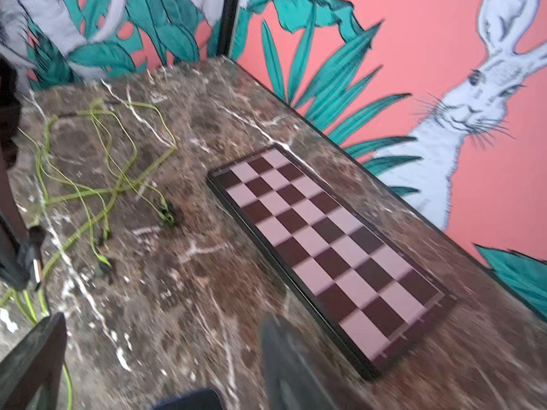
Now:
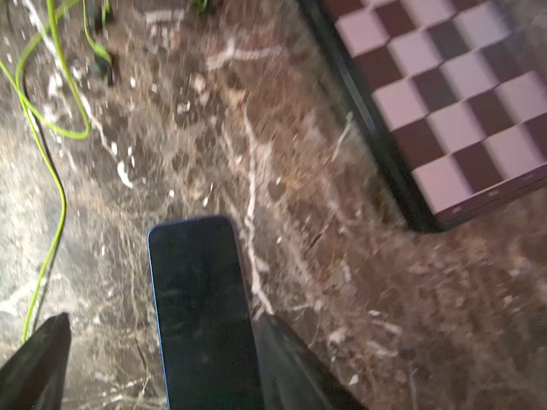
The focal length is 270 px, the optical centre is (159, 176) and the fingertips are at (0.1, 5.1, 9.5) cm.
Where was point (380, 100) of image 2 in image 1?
[298, 275]
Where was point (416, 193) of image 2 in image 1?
[349, 344]
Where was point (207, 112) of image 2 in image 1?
[184, 296]
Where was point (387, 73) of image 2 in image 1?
[297, 255]
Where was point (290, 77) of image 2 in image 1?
[238, 263]
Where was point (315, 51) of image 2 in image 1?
[250, 243]
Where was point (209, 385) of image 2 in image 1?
out of view
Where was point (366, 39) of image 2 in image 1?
[278, 234]
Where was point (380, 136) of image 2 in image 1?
[309, 300]
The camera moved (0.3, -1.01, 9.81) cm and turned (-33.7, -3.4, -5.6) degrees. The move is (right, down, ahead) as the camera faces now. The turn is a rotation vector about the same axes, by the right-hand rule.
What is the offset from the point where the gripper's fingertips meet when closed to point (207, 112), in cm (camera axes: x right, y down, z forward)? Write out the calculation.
Match in image 1: (184, 296)
Lens distortion: small, but non-square pixels can throw off triangulation
Depth by eye ≈ 23.9 cm
Right of the camera ≈ 4.3 cm
Down from the camera ≈ -5.2 cm
From the fingertips = (right, down, depth) - fingertips = (4.3, -5.2, 23.9) - (0.1, 5.1, 9.5) = (4.2, -10.3, 14.4) cm
Between the fingers? no
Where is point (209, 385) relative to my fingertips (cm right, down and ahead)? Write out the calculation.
Match in image 1: out of view, so can't triangulate
Depth by eye ≈ 20.2 cm
Right of the camera ≈ 3.7 cm
Down from the camera ≈ 14.6 cm
From the fingertips = (right, down, depth) - fingertips = (3.7, 14.6, 20.2) - (0.1, 5.1, 9.5) = (3.6, 9.5, 10.7) cm
Between the fingers? no
